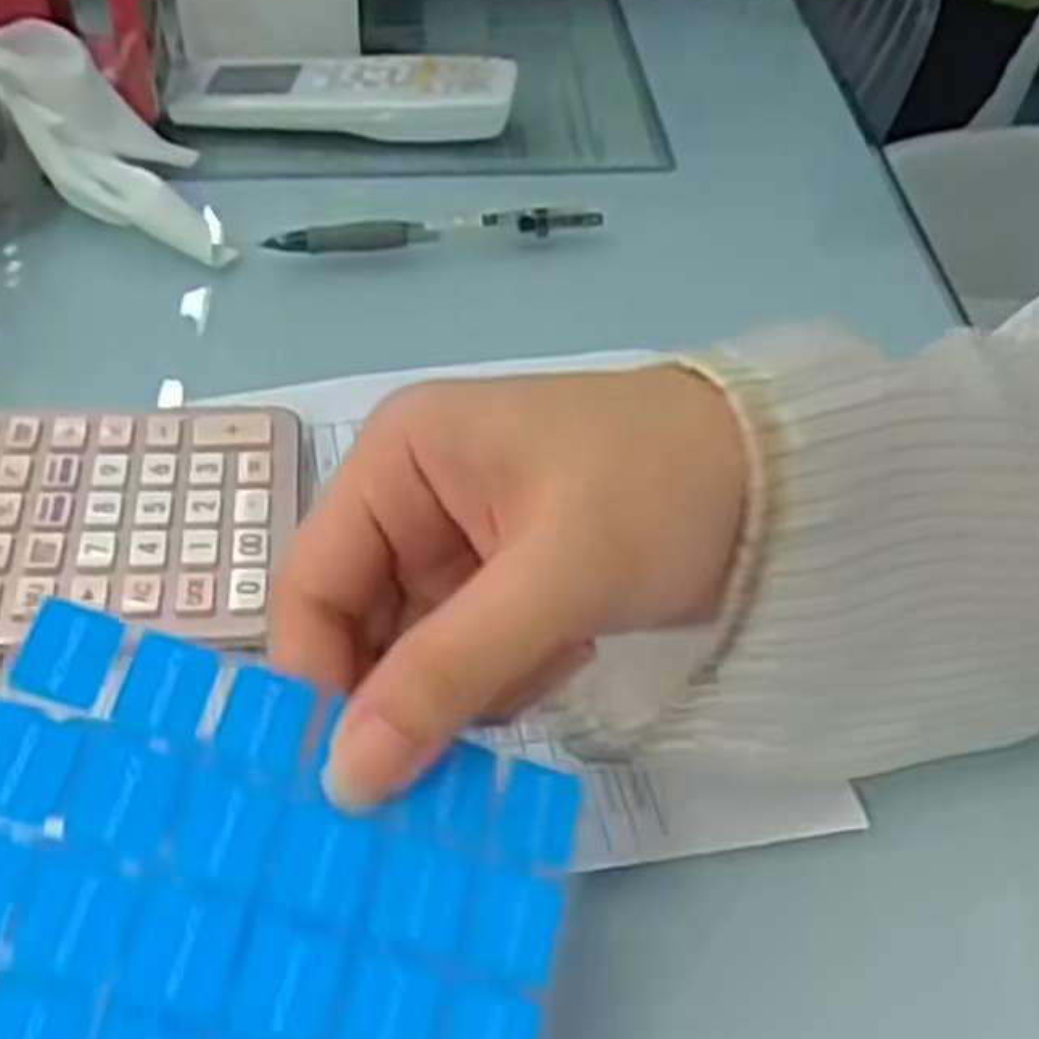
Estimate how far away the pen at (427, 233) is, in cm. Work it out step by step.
Opposite edges: (263, 244), (603, 218)
Actual size across the view ≈ 14.3 cm
Size in pixels = √((603 - 263)² + (244 - 218)²) = 341 px
Focal length ≈ 1200 px
Depth = focal length × actual size / size in pixels = 1200 × 14.3 / 341 = 50.3 cm
